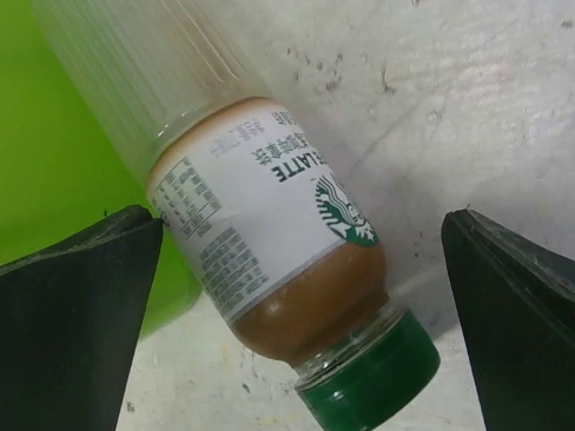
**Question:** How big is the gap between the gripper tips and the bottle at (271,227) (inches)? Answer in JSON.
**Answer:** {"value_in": 0.9}

